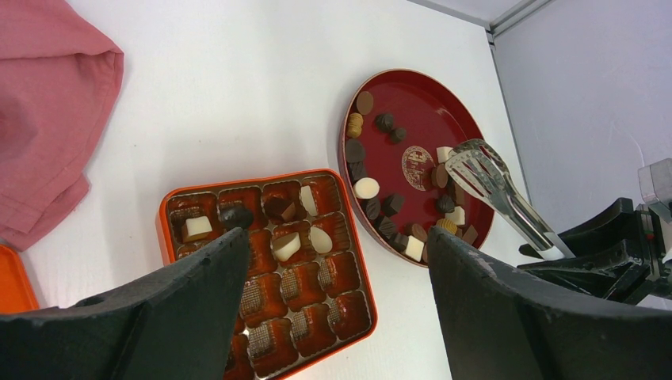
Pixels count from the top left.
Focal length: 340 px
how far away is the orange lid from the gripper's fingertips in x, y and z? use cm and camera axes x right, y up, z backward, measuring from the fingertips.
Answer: (-24.7, -6.2, -11.2)
